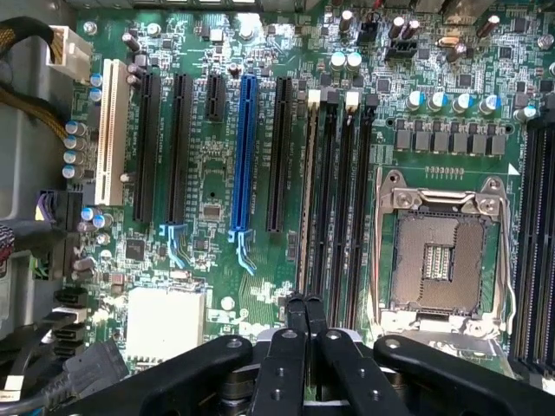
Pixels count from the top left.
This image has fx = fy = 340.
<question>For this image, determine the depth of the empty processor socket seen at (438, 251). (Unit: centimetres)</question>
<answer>Its depth is about 19.7 centimeters.</answer>
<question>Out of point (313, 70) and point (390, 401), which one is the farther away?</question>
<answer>Point (313, 70) is farther.</answer>
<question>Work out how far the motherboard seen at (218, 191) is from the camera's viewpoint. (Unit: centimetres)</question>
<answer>The camera is 21.0 centimeters from the motherboard seen at (218, 191).</answer>
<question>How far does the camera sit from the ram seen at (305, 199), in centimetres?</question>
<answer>Looks like 20.3 centimeters.</answer>
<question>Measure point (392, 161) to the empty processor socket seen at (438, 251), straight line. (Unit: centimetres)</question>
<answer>Best guess: 5.9 centimeters.</answer>
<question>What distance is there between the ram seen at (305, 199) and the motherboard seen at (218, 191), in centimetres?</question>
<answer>Approximately 5.4 centimeters.</answer>
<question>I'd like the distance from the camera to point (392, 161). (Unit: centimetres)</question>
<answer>It's 20.0 centimeters away.</answer>
